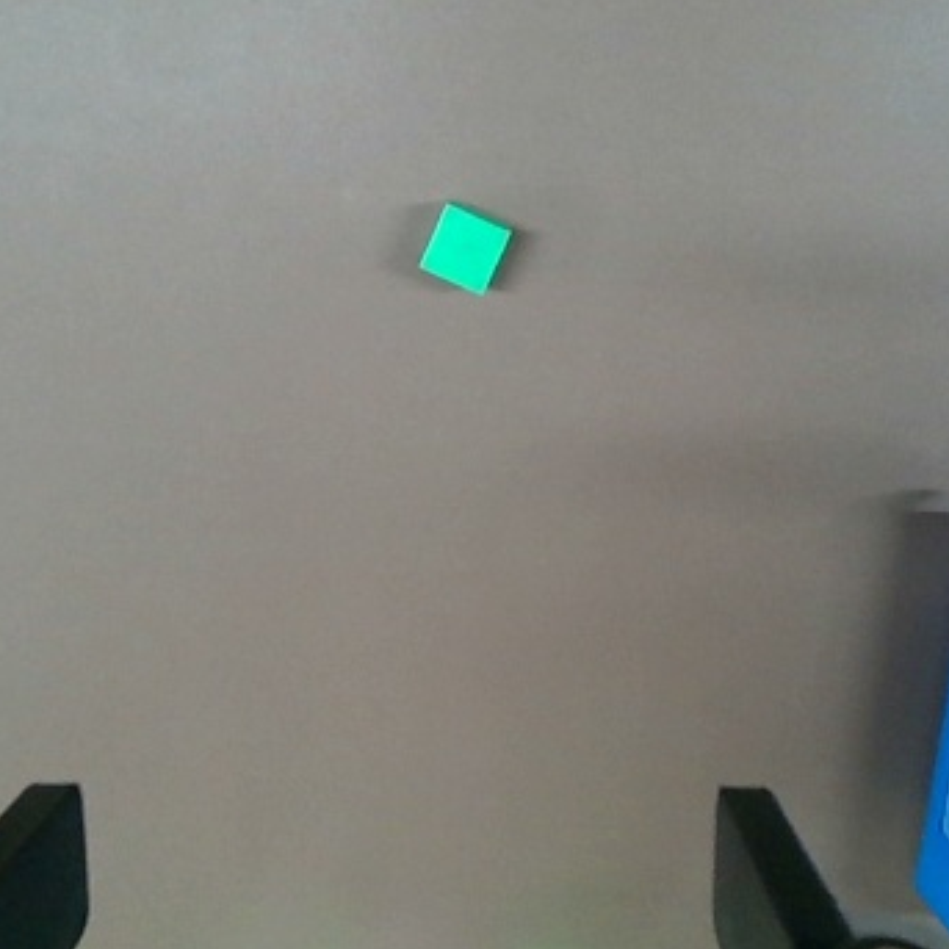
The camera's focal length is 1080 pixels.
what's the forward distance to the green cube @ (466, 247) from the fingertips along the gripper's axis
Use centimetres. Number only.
40.0
